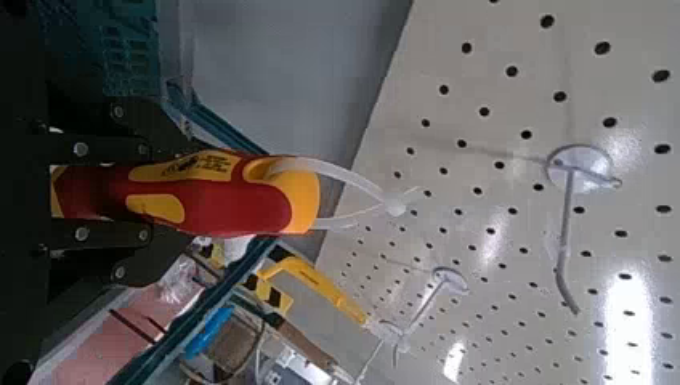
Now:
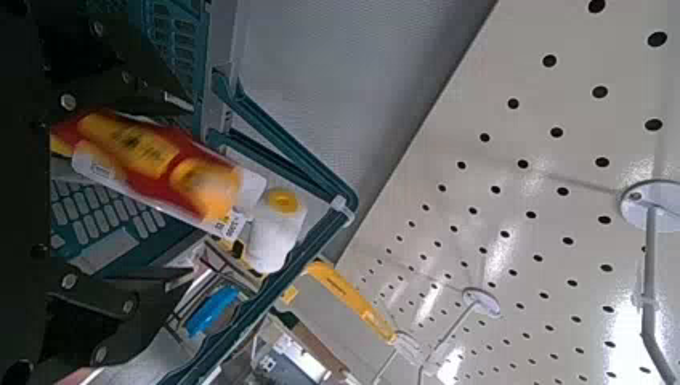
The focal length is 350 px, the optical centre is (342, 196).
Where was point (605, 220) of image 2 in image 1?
[539, 187]
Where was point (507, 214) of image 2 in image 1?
[457, 192]
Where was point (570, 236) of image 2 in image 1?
[513, 206]
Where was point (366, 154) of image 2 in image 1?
[329, 152]
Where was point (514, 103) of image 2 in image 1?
[444, 89]
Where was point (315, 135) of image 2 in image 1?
[280, 139]
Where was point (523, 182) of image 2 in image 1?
[465, 160]
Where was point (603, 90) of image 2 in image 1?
[514, 69]
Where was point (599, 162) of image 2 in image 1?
[523, 135]
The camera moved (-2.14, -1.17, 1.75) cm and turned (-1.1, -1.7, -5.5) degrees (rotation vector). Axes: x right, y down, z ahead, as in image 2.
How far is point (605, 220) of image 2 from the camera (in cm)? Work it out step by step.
Same point in image 1: (539, 187)
Lens distortion: small
Corrected for the turn = (539, 187) rotated by (1.1, 1.7, 5.5) degrees = (553, 200)
Disparity in x = 553 - 605 = -52 px
Pixels from centre = 553 - 342 = 211 px
Depth = (focal length * move right - pixels from centre * move ahead) / disparity = (350 * (-2.14) - 211 * 1.75) / (-52) = (-749 - 369.25) / (-52) = -1118.25 / (-52) = 21.5 cm
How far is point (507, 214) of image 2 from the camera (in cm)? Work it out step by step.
Same point in image 1: (457, 192)
Lens distortion: small
Corrected for the turn = (457, 192) rotated by (1.1, 1.7, 5.5) degrees = (469, 197)
Disparity in x = 469 - 507 = -38 px
Pixels from centre = 469 - 342 = 127 px
Depth = (focal length * move right - pixels from centre * move ahead) / disparity = (350 * (-2.14) - 127 * 1.75) / (-38) = (-749 - 222.25) / (-38) = -971.25 / (-38) = 25.6 cm
